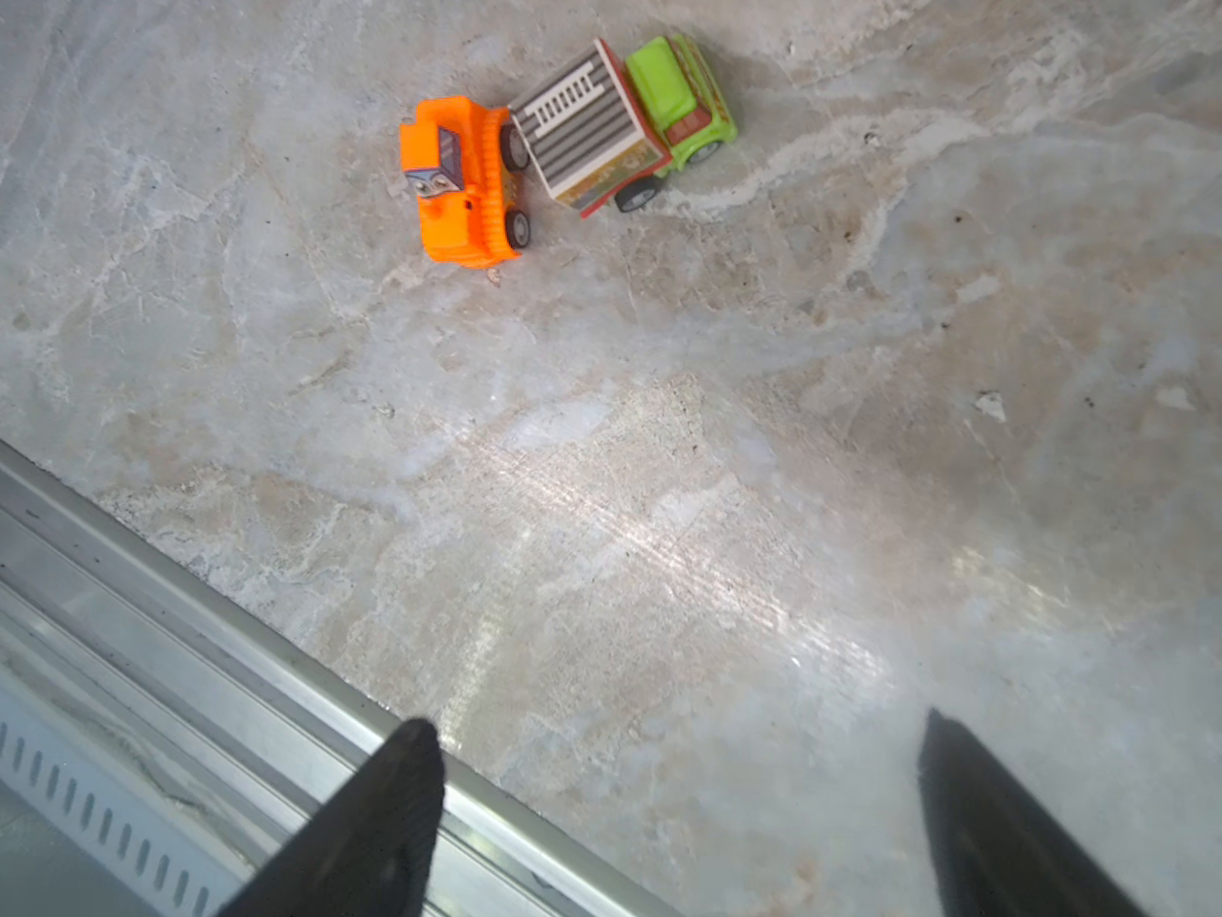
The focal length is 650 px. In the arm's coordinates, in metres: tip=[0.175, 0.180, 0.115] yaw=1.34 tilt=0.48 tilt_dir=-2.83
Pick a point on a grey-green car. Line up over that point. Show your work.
Grey-green car: at (625, 124)
Where the gripper would land: (767, 540)
Gap right in the image ≈ -0.029 m
Gap up in the image ≈ 0.105 m
Image right, in the arm's axes = (cos(yaw), sin(yaw)) = (cos(1.34), sin(1.34)) = (0.229, 0.973)
Image up, in the arm's axes = (-sin(yaw), cos(yaw)) = (-0.973, 0.229)
Move = gap right × image right + gap up × image up = -0.029 × (0.229, 0.973) + 0.105 × (-0.973, 0.229) = (-0.109, -0.004) m
Target = tip + move = (0.175, 0.180) + (-0.109, -0.004) = (0.066, 0.176) m
Distance to move = √((-0.109)² + (-0.004)²) = 0.109 m
Lined up before the move (within 0.02 m)? 0.109 ≥ 0.02, so no
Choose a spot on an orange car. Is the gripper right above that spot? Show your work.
Orange car: at (465, 190)
Where the gripper would land: (767, 540)
Gap right in the image ≈ -0.082 m
Gap up in the image ≈ 0.097 m
Image right, in the arm's axes = (cos(yaw), sin(yaw)) = (cos(1.34), sin(1.34)) = (0.229, 0.973)
Image up, in the arm's axes = (-sin(yaw), cos(yaw)) = (-0.973, 0.229)
Move = gap right × image right + gap up × image up = -0.082 × (0.229, 0.973) + 0.097 × (-0.973, 0.229) = (-0.113, -0.058) m
Target = tip + move = (0.175, 0.180) + (-0.113, -0.058) = (0.062, 0.122) m
Distance to move = √((-0.113)² + (-0.058)²) = 0.127 m
Lined up (within 0.02 m)? 0.127 ≥ 0.02, so no
